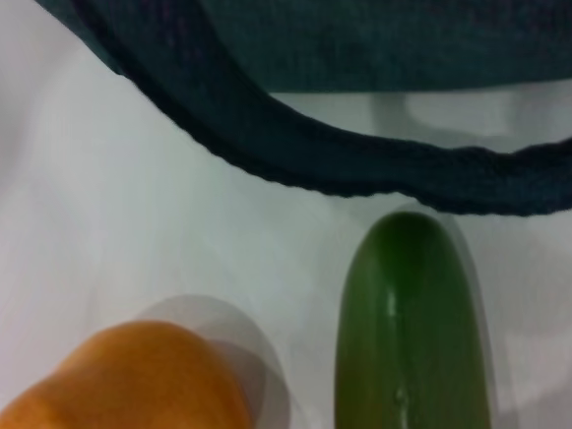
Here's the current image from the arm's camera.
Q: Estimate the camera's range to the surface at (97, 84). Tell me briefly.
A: 260 millimeters from the camera.
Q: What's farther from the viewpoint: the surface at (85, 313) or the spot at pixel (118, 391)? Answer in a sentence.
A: The surface at (85, 313), it's more distant.
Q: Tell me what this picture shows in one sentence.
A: A smooth green cucumber-like object and a rounded orange object lie on a white surface below a dark teal fabric item with a curved strap.
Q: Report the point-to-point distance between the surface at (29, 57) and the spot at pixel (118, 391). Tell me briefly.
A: 167 millimeters
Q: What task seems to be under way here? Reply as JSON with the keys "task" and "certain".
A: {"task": "possibly handling or packing produce-like items near a fabric item", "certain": false}
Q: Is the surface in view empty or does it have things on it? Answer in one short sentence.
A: The surface has things on it.
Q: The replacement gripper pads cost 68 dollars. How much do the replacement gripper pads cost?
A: 68 dollars
